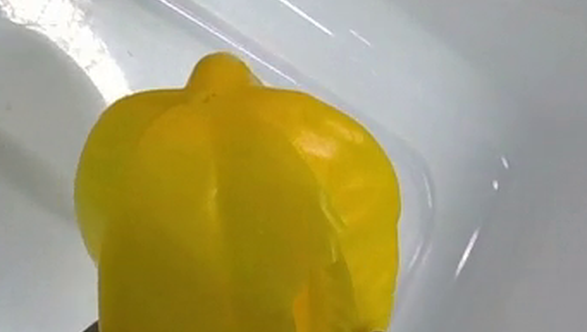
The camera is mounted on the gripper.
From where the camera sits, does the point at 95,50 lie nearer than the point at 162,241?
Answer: no
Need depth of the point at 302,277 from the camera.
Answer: 11.2 cm.
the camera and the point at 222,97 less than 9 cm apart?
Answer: no
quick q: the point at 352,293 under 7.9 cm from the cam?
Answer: no
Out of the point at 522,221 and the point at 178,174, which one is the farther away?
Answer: The point at 522,221, by depth.
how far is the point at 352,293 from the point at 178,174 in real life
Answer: I'd say 3.4 cm.
